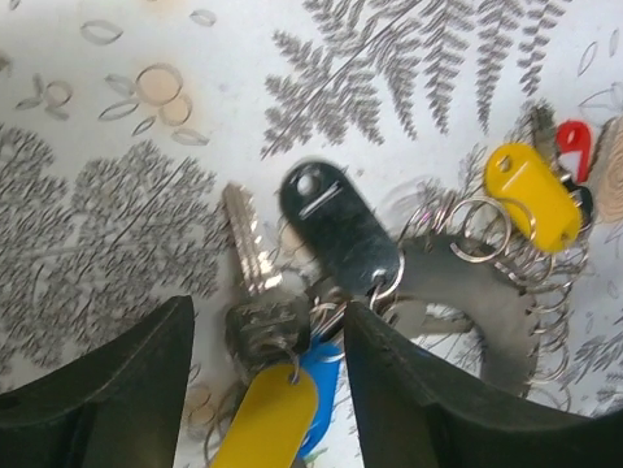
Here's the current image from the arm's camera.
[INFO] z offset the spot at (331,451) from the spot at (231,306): 0.038 metres
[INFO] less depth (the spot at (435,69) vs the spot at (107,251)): the spot at (107,251)
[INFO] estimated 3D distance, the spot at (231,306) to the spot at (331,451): 0.079 metres
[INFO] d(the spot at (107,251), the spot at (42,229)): 0.017 metres
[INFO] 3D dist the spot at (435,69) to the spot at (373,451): 0.116 metres
